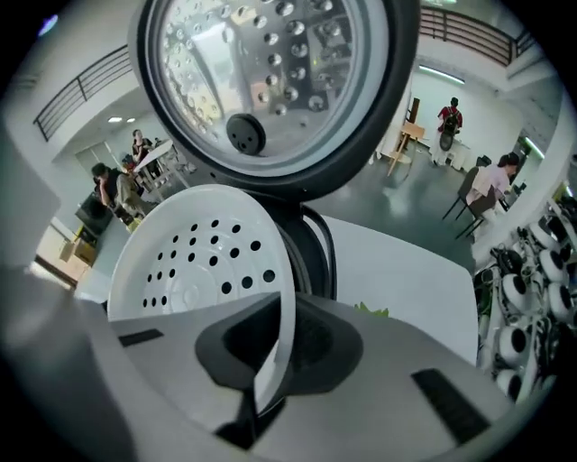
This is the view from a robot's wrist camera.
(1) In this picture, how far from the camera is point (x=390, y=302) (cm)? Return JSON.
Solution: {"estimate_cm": 24}
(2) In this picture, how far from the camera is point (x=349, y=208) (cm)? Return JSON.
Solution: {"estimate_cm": 147}
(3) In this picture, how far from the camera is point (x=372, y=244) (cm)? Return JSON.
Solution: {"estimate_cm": 33}
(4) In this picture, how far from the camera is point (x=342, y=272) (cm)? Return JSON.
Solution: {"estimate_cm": 30}
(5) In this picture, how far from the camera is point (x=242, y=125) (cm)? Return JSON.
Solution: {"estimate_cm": 11}
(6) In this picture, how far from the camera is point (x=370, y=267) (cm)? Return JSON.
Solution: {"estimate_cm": 30}
